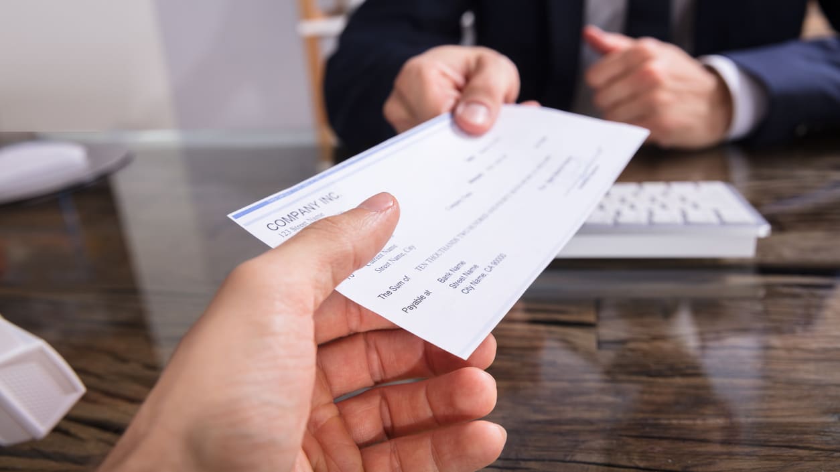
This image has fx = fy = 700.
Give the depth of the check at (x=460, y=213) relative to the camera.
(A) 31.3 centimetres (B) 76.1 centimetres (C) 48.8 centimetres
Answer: (A) 31.3 centimetres
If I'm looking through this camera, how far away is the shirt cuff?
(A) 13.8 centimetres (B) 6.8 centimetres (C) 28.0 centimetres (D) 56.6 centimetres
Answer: (D) 56.6 centimetres
